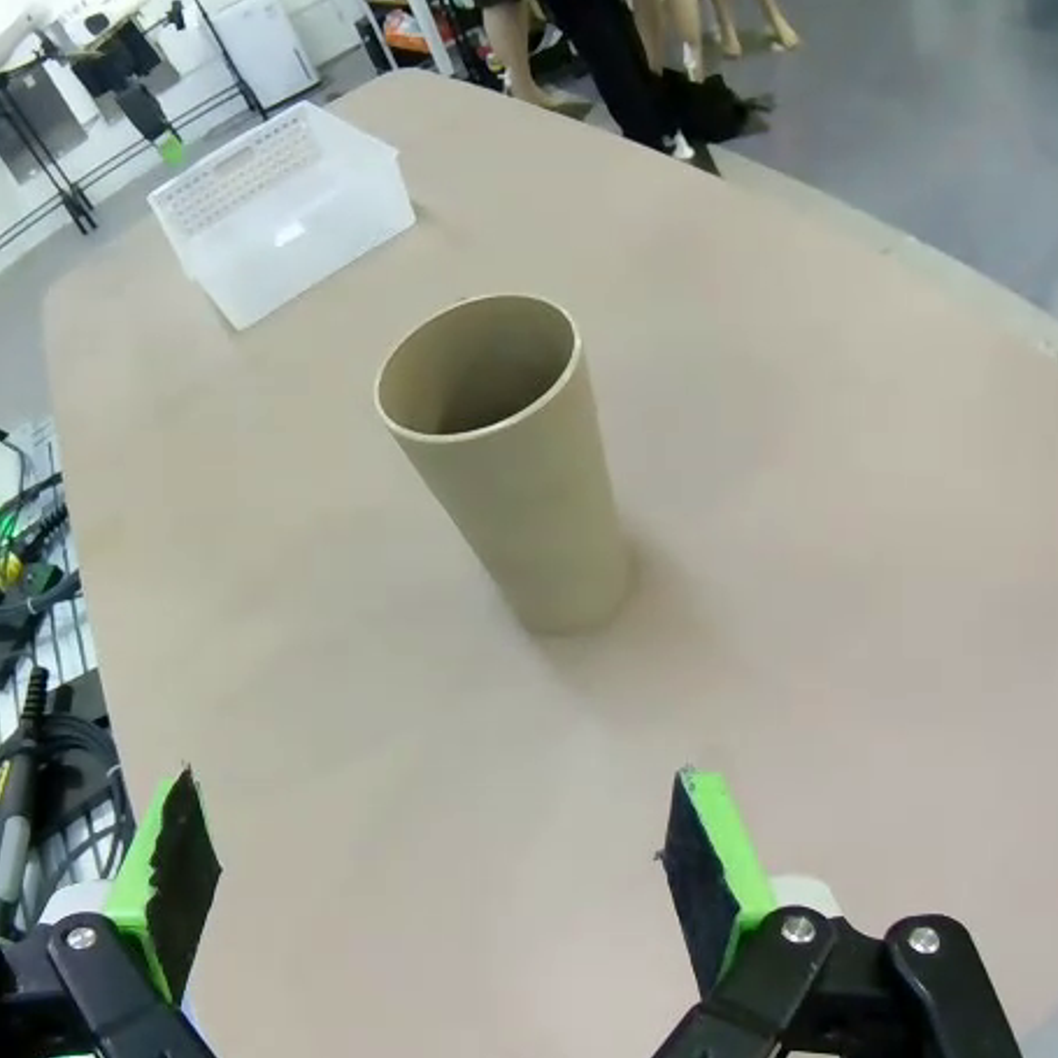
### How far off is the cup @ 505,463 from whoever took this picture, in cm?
About 31.4 centimeters.

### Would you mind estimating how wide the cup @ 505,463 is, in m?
Looks like 0.073 meters.

